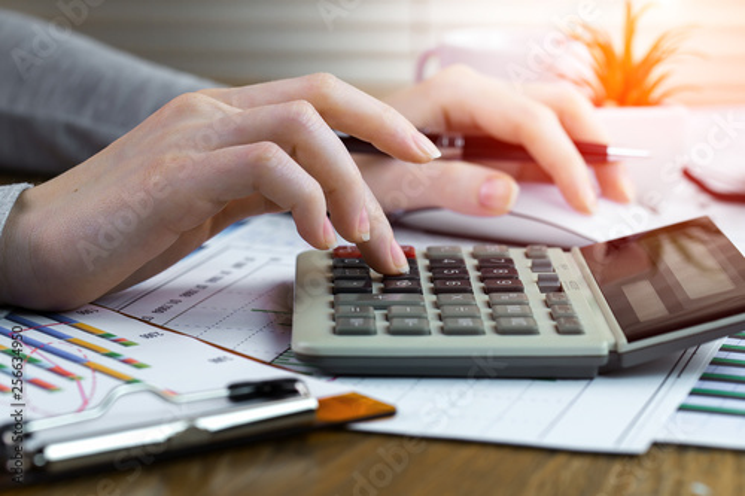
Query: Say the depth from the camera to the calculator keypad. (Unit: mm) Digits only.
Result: 418
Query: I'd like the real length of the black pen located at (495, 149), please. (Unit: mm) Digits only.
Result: 133
